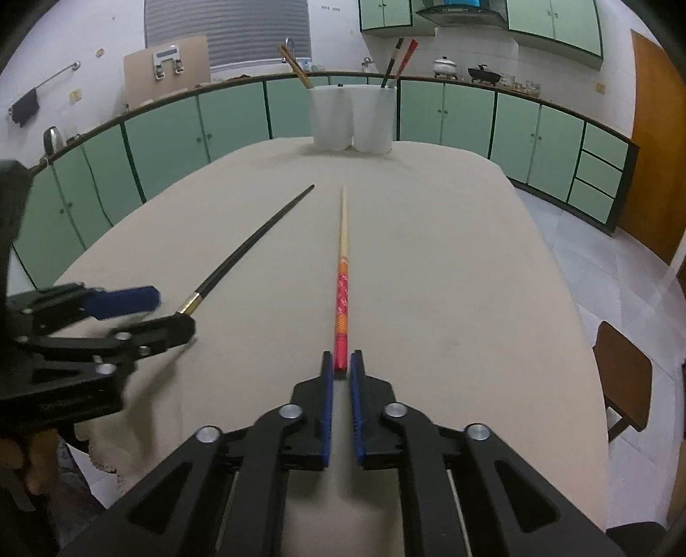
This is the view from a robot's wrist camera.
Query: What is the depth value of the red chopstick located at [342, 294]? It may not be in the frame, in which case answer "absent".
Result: Looks like 6.5 inches.
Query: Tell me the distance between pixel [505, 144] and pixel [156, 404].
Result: Around 92.5 inches.
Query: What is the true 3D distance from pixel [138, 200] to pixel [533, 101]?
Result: Straight line: 104.2 inches.
